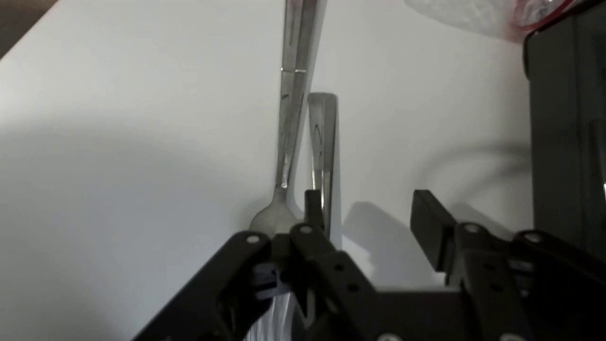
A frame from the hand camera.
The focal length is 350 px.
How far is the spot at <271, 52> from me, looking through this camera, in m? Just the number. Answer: 0.197
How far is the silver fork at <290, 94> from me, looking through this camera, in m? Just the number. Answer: 0.196
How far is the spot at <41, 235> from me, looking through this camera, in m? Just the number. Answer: 0.179
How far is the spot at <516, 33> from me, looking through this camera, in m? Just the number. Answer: 0.207
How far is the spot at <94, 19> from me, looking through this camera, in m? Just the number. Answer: 0.189
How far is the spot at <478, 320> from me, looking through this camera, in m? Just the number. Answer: 0.076
